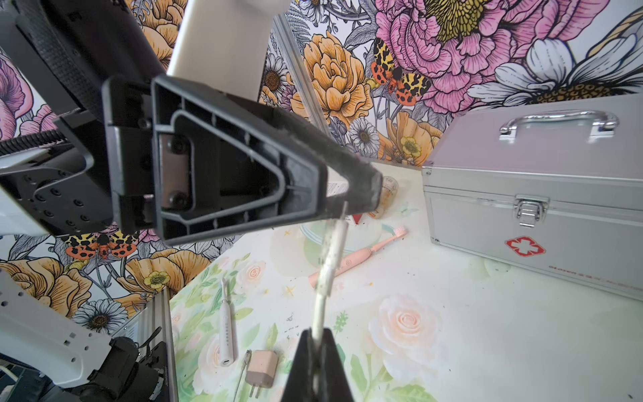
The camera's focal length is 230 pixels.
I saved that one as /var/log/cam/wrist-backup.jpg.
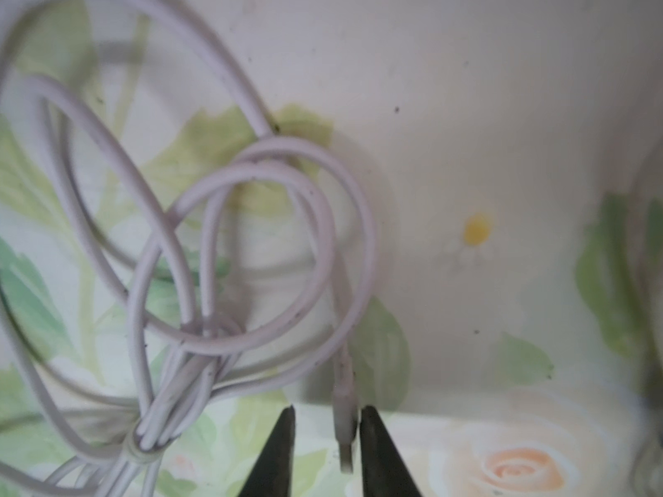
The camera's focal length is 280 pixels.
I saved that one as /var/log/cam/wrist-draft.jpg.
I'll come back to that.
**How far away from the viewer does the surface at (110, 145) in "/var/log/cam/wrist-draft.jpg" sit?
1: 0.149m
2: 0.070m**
2: 0.070m

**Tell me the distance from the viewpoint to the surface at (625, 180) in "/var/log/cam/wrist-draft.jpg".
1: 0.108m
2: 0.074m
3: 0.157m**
2: 0.074m

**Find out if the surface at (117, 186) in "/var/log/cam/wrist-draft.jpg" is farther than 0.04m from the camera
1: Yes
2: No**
1: Yes

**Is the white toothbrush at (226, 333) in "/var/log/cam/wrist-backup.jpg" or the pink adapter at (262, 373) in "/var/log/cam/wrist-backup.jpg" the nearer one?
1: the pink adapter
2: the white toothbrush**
1: the pink adapter

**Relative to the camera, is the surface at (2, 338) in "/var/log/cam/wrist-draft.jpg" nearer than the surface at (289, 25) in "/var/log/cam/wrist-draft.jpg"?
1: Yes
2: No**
2: No

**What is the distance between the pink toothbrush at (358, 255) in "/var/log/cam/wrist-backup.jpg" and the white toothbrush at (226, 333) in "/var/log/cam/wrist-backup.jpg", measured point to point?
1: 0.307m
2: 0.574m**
1: 0.307m

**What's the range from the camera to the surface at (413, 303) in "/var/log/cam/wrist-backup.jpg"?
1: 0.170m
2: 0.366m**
2: 0.366m

